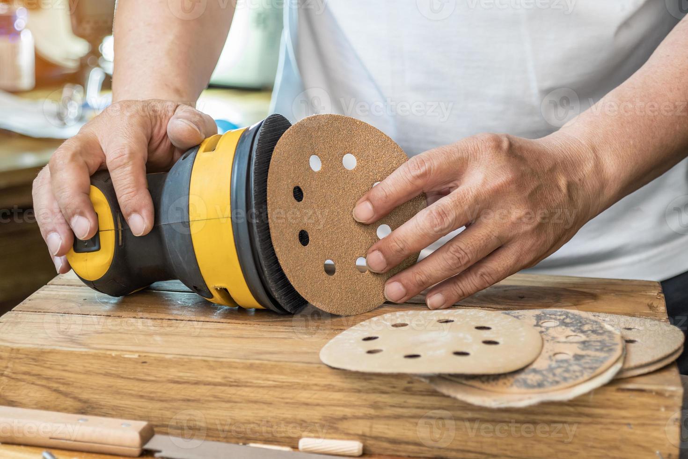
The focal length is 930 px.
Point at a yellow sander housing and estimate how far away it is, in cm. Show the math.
Position in the image: (197, 228)
Edge pixels: (75, 271), (265, 201)
Size in pixels = √((265 - 75)² + (271 - 201)²) = 202 px
True size ≈ 12.9 cm
Depth = focal length · true size / size in pixels = 930 · 12.9 / 202 = 59.4 cm
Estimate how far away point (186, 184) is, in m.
0.597
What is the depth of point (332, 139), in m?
0.615
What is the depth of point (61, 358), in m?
0.574
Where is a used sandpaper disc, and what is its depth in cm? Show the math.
Position in the image: (435, 344)
Edge pixels: (324, 346), (541, 340)
Size in pixels = √((541 - 324)² + (346 - 340)²) = 217 px
True size ≈ 12.3 cm
Depth = focal length · true size / size in pixels = 930 · 12.3 / 217 = 52.7 cm
